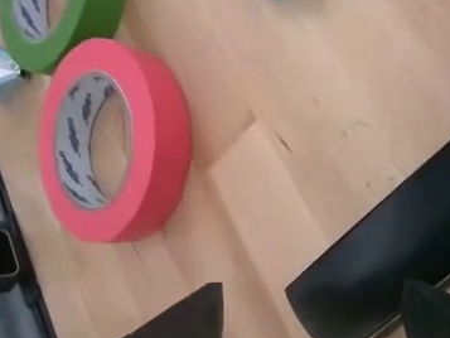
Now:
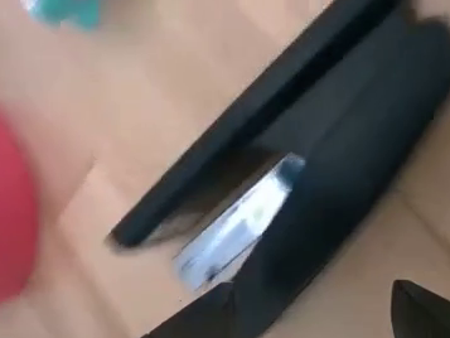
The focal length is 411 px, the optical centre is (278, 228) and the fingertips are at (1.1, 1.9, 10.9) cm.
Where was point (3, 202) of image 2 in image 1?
[166, 146]
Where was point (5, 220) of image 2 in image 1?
[165, 162]
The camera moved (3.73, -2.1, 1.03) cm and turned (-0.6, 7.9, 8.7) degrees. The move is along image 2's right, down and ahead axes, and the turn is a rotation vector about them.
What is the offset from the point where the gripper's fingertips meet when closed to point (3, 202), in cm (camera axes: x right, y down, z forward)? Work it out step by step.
Same point in image 1: (166, 146)
Lens distortion: small
With the camera's turn undone = (166, 146) rotated by (0.6, -7.9, -8.7) degrees = (90, 161)
Disparity in x = 90 − 3 = 87 px
Pixels from centre = 90 − 278 = -188 px
Depth = (focal length × move right − pixels from centre × move ahead) ÷ disparity = (411 × 3.73 − (-188) × 1.03) ÷ 87 = (1533.03 − (-193.64)) ÷ 87 = 1726.67 ÷ 87 = 19.8 cm
Right of the camera ≈ -13.4 cm
Down from the camera ≈ -1.3 cm
Offset = (right, down, depth) − fingertips = (-13.4, -1.3, 19.8) − (1.1, 1.9, 10.9) = (-14.5, -3.2, 8.9) cm
Between the fingers? no
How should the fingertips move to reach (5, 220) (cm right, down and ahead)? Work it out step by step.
Same point in image 1: (165, 162)
Lens distortion: small
With the camera's turn undone = (165, 162) rotated by (0.6, -7.9, -8.7) degrees = (91, 177)
Disparity in x = 91 − 5 = 86 px
Pixels from centre = 91 − 278 = -187 px
Depth = (focal length × move right − pixels from centre × move ahead) ÷ disparity = (411 × 3.73 − (-187) × 1.03) ÷ 86 = (1533.03 − (-192.61)) ÷ 86 = 1725.64 ÷ 86 = 20.1 cm
Right of the camera = (x − centre x) × depth ÷ focal length = (5 − 278) × 20.1 ÷ 411 = -13.4 cm
Down from the camera = (y − centre y) × depth ÷ focal length = (220 − 228) × 20.1 ÷ 411 = -0.4 cm
Offset = (right, down, depth) − fingertips = (-13.4, -0.4, 20.1) − (1.1, 1.9, 10.9) = (-14.5, -2.3, 9.2) cm
Between the fingers? no
